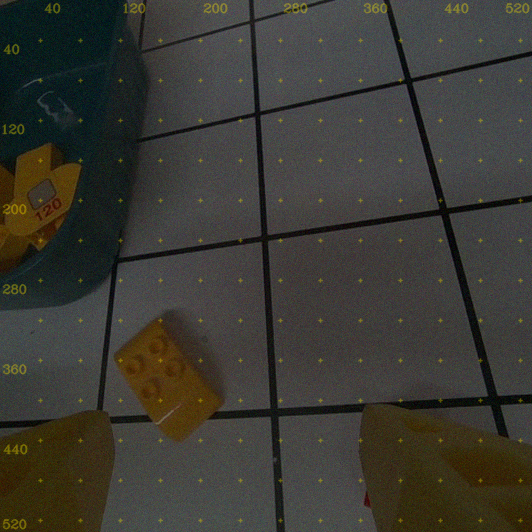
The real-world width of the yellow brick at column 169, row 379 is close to 3.2 cm.
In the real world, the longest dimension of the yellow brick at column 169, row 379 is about 5.8 cm.
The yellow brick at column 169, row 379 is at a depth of 22.1 cm.
